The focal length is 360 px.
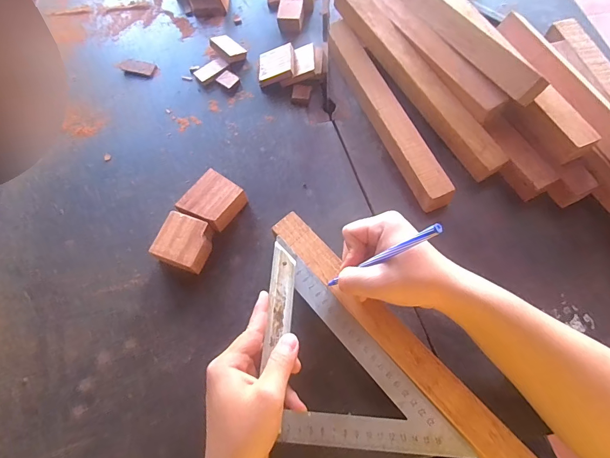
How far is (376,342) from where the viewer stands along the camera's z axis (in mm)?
351

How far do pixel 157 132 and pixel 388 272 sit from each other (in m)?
0.381

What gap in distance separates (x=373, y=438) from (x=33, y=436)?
332 mm

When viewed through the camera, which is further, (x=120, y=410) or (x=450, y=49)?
(x=450, y=49)

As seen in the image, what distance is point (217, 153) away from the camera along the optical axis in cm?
48.6

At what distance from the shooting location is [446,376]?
33.3cm

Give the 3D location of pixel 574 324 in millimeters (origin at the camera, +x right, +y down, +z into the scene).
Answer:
(279, 99, 377)

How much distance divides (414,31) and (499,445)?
473 millimetres

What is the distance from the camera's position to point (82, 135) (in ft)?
1.676

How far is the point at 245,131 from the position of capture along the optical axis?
1.639ft

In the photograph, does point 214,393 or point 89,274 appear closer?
point 214,393

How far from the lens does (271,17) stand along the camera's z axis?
1.944 feet

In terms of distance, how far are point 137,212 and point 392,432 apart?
37.6 centimetres

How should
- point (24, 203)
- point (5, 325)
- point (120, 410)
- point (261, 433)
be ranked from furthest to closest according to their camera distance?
point (24, 203) > point (5, 325) > point (120, 410) > point (261, 433)

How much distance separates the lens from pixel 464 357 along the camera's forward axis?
1.212 feet

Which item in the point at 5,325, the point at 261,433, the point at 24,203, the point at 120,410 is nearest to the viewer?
the point at 261,433

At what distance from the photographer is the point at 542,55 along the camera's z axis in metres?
0.461

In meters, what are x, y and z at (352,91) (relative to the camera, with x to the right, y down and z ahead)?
(0.068, -0.196, 0.516)

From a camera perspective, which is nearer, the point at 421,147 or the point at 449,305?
the point at 449,305

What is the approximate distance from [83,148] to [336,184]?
352 millimetres

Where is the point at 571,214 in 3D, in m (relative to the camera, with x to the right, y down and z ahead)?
(0.306, -0.016, 0.417)

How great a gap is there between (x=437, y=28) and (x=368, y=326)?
1.261 feet

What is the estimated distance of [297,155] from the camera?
18.85 inches
